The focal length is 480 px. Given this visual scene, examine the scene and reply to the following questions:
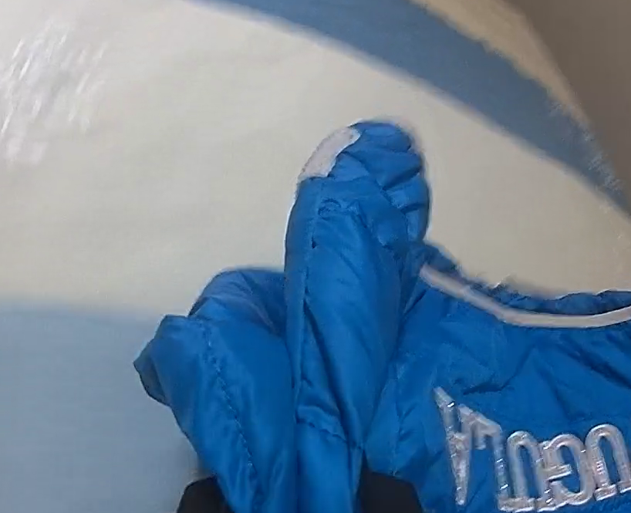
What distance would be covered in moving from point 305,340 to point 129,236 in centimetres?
19.0

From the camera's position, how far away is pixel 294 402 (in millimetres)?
101

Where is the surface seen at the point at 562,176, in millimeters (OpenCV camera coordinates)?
(368, -131, 634)

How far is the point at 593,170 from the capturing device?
75.1 cm

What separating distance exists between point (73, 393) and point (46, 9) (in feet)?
1.058

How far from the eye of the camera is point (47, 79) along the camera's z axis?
289 millimetres

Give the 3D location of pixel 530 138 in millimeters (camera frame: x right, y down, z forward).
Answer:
(314, -182, 631)

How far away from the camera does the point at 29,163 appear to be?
256mm

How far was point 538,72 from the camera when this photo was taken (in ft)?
2.898

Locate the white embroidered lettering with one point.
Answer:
(558, 449)

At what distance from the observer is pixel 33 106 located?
0.275 m

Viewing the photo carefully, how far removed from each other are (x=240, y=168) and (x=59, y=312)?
6.37 inches

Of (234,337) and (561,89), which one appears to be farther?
(561,89)

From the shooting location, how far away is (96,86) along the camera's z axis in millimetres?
305

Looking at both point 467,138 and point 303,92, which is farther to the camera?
point 467,138

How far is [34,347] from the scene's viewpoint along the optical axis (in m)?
0.210

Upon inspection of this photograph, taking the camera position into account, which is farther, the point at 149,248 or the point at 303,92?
the point at 303,92

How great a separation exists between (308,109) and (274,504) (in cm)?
36.0
